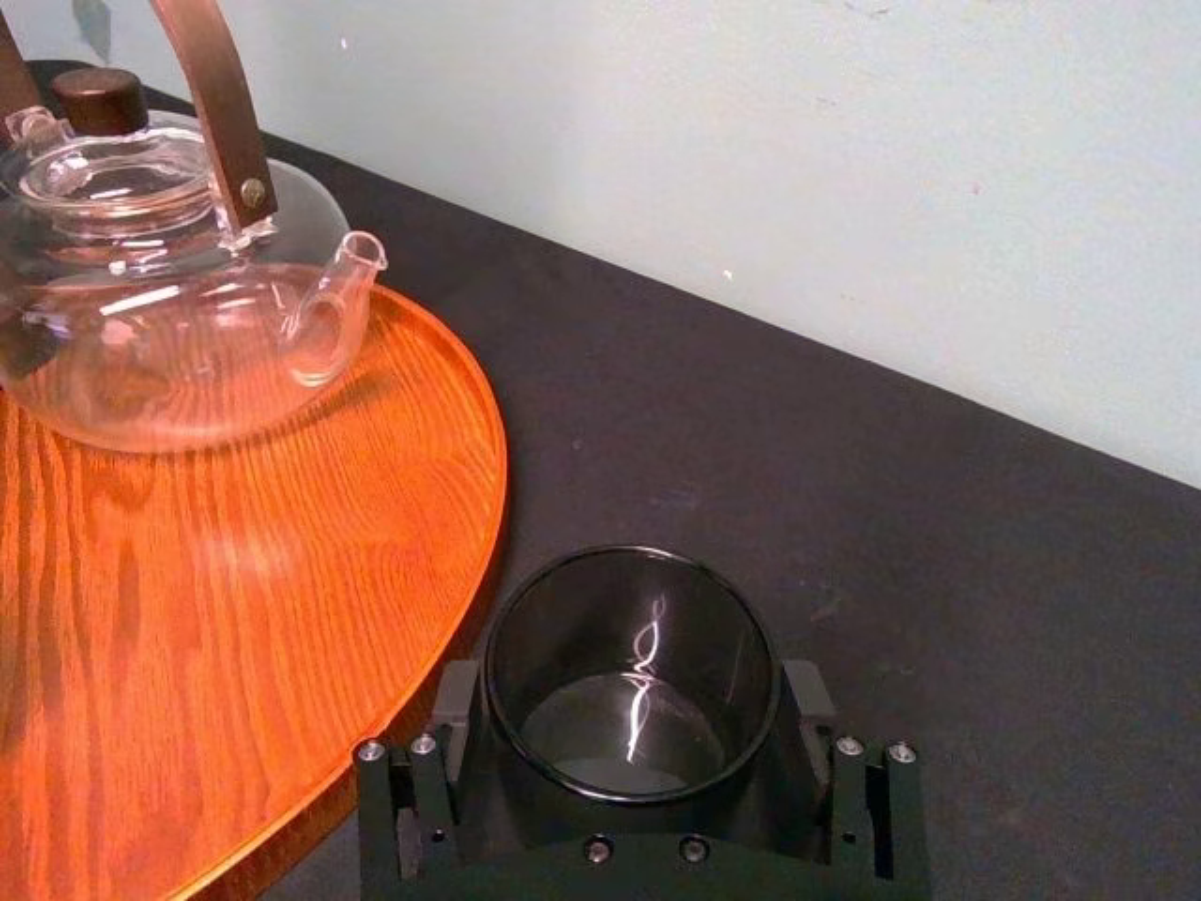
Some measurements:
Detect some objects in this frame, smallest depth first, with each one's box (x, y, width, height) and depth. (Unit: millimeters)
round wooden tray: [0, 289, 507, 610], 224 mm
clear glass teapot: [0, 0, 387, 450], 250 mm

